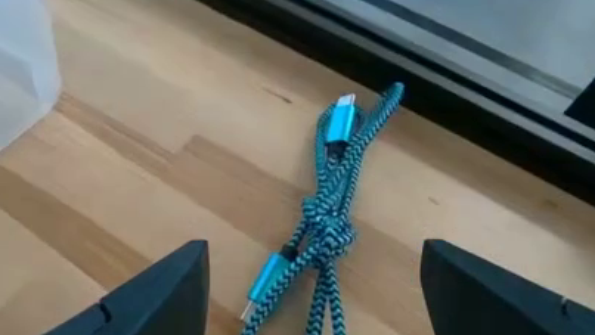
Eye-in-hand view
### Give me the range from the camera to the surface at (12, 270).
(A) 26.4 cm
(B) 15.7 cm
B

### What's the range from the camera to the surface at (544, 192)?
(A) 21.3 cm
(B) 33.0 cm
A

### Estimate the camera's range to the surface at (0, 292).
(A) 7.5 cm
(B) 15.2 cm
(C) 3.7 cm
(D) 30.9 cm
B

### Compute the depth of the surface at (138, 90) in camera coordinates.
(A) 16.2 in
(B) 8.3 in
B

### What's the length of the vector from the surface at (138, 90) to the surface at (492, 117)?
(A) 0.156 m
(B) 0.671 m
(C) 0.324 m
A

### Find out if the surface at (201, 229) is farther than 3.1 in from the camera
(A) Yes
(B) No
A

